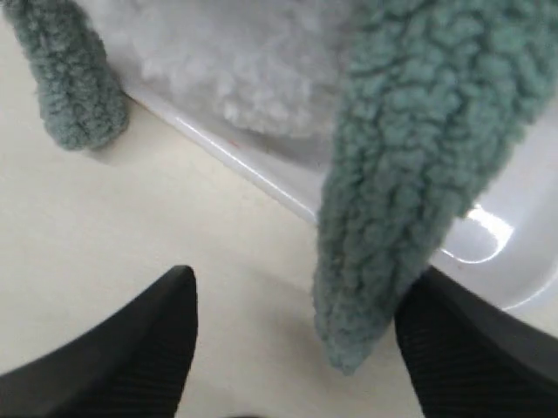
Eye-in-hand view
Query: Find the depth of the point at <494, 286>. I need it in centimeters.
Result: Somewhere near 15.8cm.
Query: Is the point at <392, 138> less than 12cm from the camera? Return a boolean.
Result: True
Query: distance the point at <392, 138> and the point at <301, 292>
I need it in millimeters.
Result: Around 107mm.
